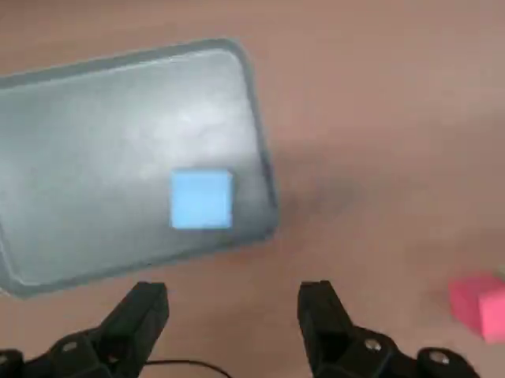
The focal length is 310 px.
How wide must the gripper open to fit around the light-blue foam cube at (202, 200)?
6.4 cm.
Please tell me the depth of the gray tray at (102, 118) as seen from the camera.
35.4 cm.
